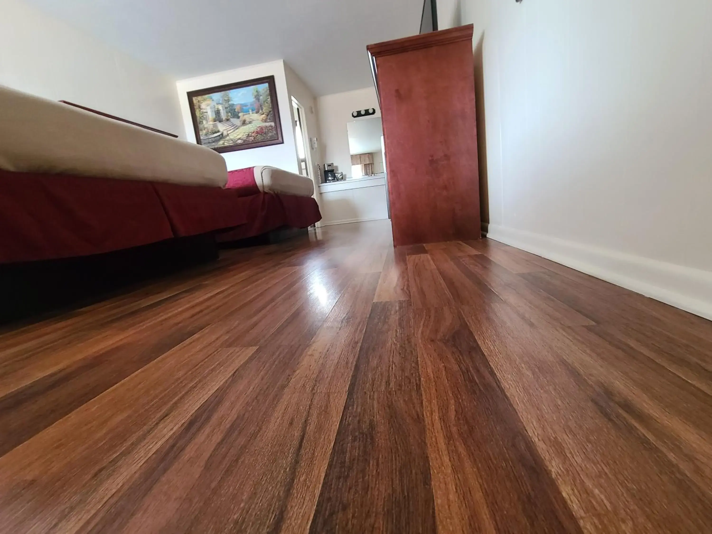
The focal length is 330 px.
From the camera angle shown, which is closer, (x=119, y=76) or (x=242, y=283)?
(x=242, y=283)

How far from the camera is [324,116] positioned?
5.72m

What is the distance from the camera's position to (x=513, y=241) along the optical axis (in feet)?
4.74

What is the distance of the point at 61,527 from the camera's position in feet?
0.90

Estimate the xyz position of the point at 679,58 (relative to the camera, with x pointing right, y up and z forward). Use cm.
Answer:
(54, 35, 55)

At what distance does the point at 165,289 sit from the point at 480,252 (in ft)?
4.28

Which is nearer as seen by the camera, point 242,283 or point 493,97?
point 242,283

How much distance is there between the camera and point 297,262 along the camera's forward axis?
5.69 ft

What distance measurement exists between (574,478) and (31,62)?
4342mm

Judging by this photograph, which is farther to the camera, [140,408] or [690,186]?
[690,186]

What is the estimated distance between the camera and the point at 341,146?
5738 mm

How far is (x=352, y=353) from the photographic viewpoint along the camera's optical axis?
1.77ft

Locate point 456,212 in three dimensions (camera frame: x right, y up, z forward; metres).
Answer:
(0.56, 0.30, 1.84)

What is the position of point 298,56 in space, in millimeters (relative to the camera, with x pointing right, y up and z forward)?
(-734, 2707, 4258)

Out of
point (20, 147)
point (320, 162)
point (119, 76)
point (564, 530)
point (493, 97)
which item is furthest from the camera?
point (320, 162)

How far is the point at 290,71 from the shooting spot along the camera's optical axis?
4.49m

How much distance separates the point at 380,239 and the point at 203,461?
2.12 metres

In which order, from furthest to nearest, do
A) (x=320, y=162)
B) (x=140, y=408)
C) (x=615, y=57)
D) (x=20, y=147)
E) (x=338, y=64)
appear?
(x=320, y=162) → (x=338, y=64) → (x=20, y=147) → (x=615, y=57) → (x=140, y=408)

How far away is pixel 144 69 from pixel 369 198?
11.1 ft

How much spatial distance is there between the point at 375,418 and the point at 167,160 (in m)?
1.58

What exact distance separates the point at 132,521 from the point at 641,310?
0.78 m

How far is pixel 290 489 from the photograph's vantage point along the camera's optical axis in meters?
0.28

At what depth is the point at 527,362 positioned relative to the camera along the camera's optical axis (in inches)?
17.7
